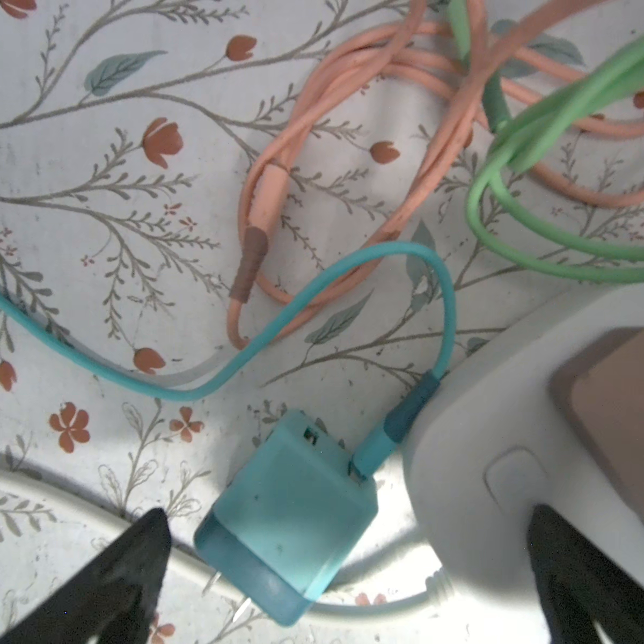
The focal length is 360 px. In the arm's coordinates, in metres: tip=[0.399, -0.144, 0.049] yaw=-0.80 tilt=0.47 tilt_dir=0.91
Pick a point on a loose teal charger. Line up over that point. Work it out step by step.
Loose teal charger: pixel (288, 513)
Where the gripper would land: (347, 505)
Error right in the picture ≈ -0.018 m
Error up in the picture ≈ -0.002 m
Picture right, in the arm's axes = (cos(yaw), sin(yaw)) = (cos(-0.80), sin(-0.80)) = (0.697, -0.717)
Picture up, in the arm's axes = (-sin(yaw), cos(yaw)) = (0.717, 0.697)
Move = error right × picture right + error up × picture up = -0.018 × (0.697, -0.717) + (-0.002) × (0.717, 0.697) = (-0.014, 0.012) m
Target = tip + move = (0.399, -0.144) + (-0.014, 0.012) = (0.385, -0.132) m
Length of the move = √((-0.014)² + 0.012²) = 0.018 m
Already lined up (within 0.02 m)? 0.018 < 0.02, so yes
